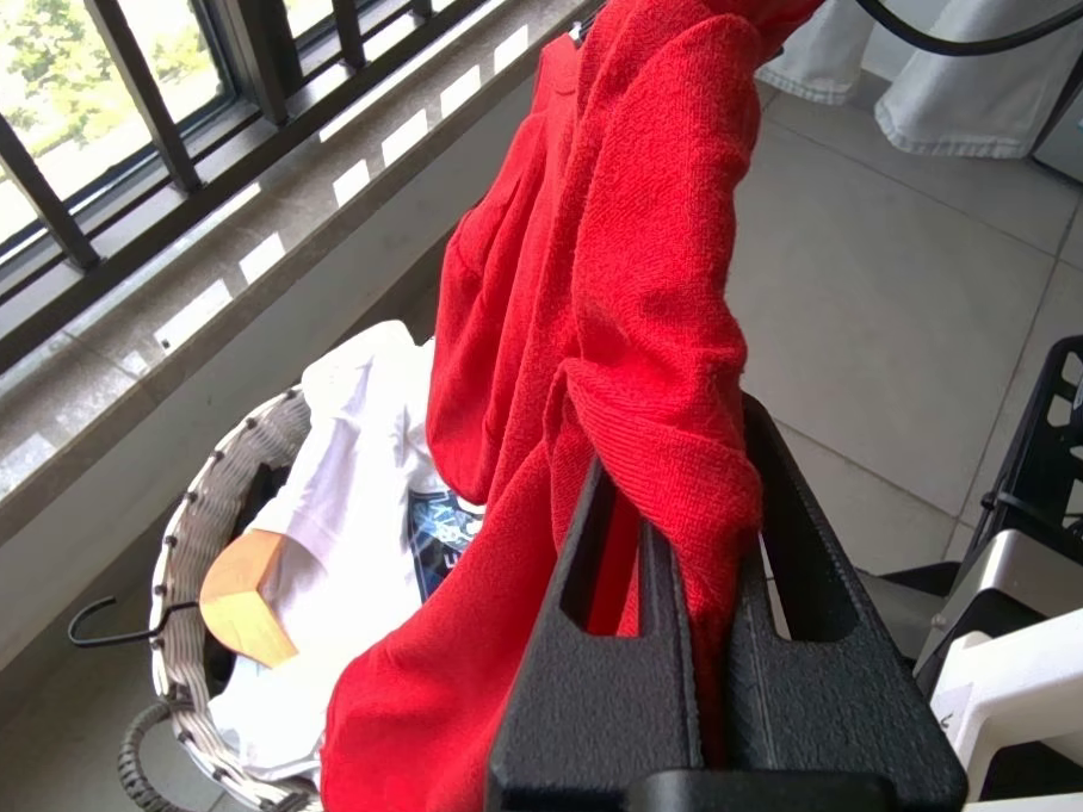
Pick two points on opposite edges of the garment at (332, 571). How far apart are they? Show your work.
Physical size: about 38.5 cm
Edge pixels: (279, 777), (398, 322)
Size in the image = sqrt((398 - 279)^2 + (777 - 322)^2) = 470 px
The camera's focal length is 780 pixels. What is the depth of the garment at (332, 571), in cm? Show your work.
Depth = focal length * physical size / size in the image = 780 * 38.5 / 470 = 63.9 cm
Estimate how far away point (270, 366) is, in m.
0.934
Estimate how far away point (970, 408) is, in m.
1.213
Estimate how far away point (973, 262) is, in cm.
136.9
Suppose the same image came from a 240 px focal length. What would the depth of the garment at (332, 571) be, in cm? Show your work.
Depth = focal length * physical size / size in the image = 240 * 38.5 / 470 = 19.7 cm
